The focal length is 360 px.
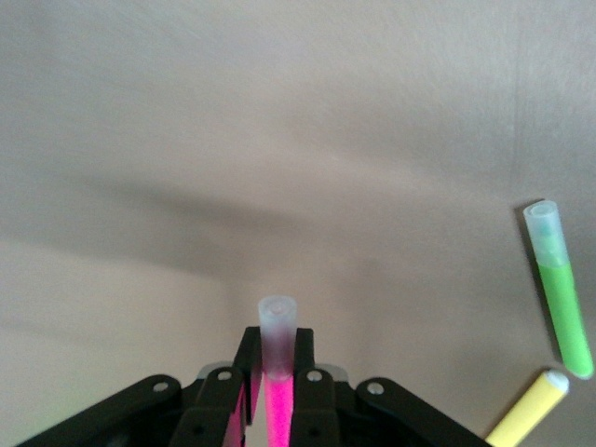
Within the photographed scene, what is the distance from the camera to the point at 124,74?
173mm

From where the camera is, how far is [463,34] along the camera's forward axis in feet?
0.509

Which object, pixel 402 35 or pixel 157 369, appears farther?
pixel 157 369

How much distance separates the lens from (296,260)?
0.701ft

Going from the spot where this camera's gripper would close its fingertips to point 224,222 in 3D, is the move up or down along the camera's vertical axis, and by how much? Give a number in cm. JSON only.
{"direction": "up", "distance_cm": 6.5}

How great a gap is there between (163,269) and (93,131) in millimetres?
88

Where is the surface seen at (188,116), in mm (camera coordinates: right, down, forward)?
(-56, -55, 180)

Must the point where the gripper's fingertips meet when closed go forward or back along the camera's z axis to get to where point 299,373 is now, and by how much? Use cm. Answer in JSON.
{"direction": "back", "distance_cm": 4.3}

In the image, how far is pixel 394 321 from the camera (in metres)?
0.229

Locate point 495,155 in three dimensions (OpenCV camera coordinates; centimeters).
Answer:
(9.7, -3.6, 17.8)

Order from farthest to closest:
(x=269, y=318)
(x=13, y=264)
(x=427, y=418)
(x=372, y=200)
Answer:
1. (x=13, y=264)
2. (x=372, y=200)
3. (x=269, y=318)
4. (x=427, y=418)

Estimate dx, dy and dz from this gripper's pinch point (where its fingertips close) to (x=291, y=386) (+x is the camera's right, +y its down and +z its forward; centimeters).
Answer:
(0.6, 1.1, 0.1)

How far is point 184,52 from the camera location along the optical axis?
0.546ft

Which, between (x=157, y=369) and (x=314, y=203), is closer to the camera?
(x=314, y=203)

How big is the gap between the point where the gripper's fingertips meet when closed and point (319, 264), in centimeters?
6.7

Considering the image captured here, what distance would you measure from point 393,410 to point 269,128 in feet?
0.441

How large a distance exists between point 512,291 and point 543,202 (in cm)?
5.9

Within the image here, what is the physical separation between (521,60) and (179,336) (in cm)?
25.2

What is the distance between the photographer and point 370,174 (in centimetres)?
18.7

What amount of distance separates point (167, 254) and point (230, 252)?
39mm

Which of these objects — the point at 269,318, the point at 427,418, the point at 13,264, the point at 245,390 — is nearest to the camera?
the point at 427,418

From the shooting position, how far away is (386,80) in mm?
166

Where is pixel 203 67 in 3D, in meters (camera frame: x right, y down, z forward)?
(-0.046, -0.075, 0.169)

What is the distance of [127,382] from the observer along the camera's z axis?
274 millimetres

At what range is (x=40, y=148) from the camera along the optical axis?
0.193 meters

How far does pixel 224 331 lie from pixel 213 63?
0.540 ft

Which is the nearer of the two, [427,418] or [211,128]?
[427,418]
